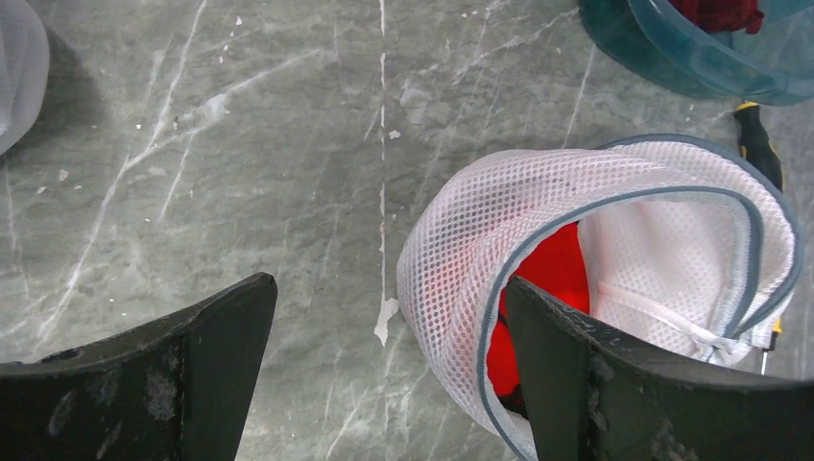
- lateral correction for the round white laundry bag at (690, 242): 168 mm right
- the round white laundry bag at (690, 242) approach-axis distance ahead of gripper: 65 mm
